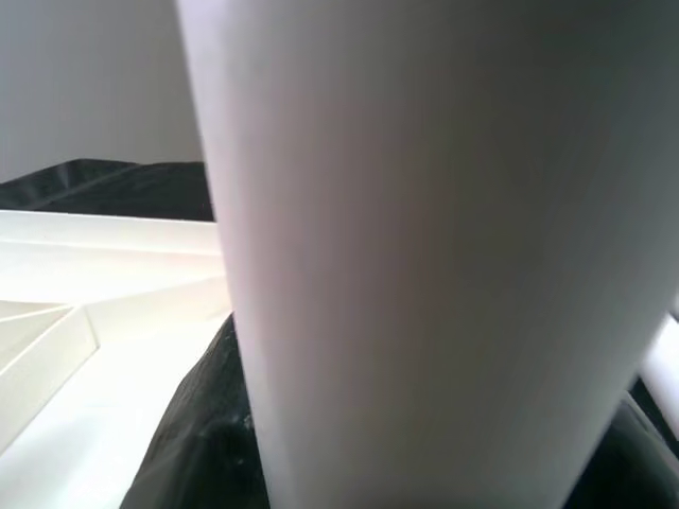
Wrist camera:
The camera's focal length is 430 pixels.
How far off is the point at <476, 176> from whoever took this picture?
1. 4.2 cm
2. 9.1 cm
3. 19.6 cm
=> 1.
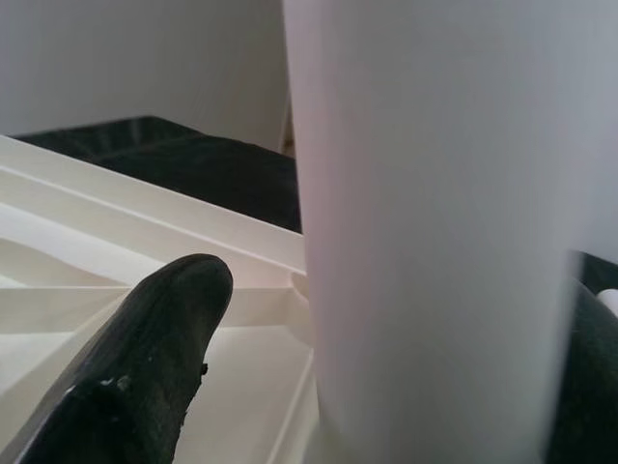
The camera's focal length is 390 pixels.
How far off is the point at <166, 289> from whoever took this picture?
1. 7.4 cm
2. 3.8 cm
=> 1.
